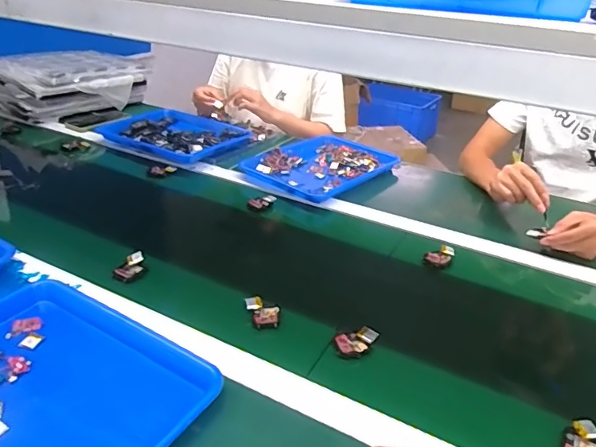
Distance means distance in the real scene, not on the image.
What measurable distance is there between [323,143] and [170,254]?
1.233m

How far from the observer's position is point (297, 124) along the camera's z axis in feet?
4.072

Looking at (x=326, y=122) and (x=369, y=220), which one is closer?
(x=369, y=220)

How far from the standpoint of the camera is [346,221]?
934 millimetres

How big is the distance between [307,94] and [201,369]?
0.936 m

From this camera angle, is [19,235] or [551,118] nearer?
[551,118]

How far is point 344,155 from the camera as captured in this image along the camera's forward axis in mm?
1113

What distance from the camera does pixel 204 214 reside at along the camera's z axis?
6.905ft

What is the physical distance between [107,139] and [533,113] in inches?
38.88

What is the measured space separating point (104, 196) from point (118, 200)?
6.9 cm

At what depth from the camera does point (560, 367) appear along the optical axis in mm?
1141

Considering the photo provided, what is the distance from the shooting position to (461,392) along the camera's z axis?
565 mm

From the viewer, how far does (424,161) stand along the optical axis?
2402 mm

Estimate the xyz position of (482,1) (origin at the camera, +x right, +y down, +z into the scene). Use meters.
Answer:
(0.150, -0.180, 0.360)

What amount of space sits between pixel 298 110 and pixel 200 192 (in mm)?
444

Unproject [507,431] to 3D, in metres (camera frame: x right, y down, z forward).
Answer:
(0.229, 0.223, 0.532)

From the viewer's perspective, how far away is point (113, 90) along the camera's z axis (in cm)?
132.1

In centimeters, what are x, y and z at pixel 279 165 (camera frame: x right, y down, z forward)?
(-3.8, -13.4, 106.0)

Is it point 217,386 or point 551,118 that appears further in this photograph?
point 551,118

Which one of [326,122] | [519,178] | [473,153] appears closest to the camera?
[519,178]

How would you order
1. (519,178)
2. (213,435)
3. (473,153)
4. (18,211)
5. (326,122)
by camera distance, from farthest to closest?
(18,211) → (326,122) → (473,153) → (519,178) → (213,435)

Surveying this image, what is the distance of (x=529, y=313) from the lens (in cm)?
114.8

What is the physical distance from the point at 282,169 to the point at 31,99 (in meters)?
0.688
